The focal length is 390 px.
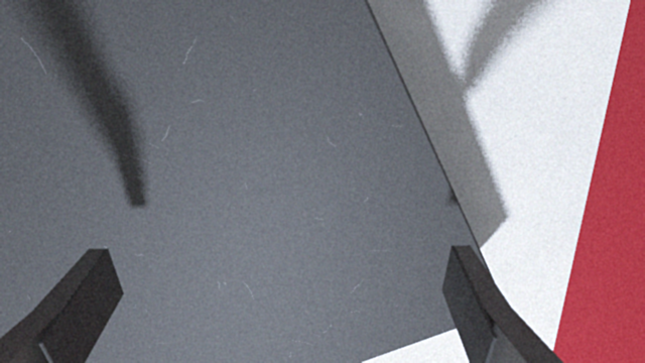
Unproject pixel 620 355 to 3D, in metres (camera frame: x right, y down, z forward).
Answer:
(0.173, 0.101, 0.227)

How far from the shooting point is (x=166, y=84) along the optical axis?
0.349 ft

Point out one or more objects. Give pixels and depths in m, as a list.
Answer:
- box (223, 178): 0.122 m

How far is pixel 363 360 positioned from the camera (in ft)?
0.55

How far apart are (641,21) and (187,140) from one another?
156mm

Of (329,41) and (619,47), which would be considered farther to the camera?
(619,47)

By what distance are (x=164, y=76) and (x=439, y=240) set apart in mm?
101

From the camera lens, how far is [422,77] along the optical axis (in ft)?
0.47

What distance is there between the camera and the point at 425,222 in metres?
0.13

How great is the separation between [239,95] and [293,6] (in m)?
0.03

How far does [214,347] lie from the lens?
162mm

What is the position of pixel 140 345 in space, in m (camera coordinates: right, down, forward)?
(-0.075, 0.067, 0.161)

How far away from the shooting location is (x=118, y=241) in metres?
0.13

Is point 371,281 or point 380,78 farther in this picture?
point 371,281

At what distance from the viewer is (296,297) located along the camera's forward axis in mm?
148

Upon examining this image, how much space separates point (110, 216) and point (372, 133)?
8.9 centimetres

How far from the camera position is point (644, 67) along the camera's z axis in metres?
0.14

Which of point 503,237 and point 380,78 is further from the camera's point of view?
point 503,237
